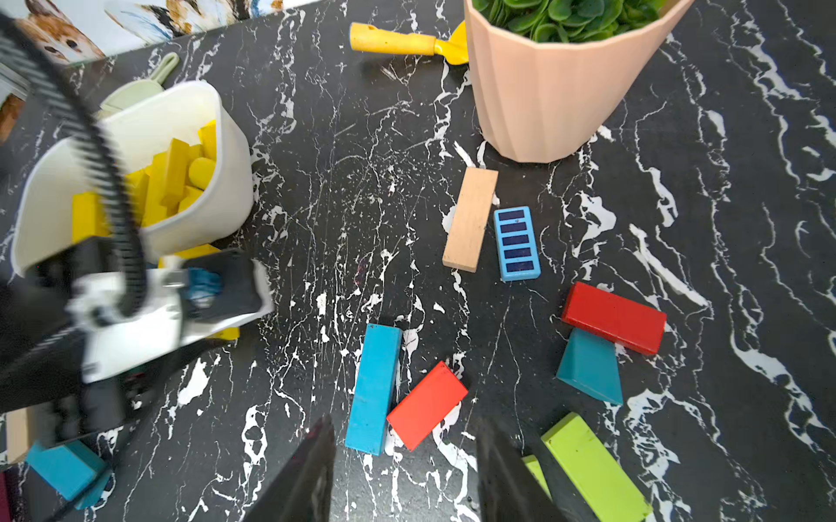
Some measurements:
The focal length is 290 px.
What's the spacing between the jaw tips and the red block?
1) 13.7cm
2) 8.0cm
1
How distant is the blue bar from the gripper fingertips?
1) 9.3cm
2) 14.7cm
2
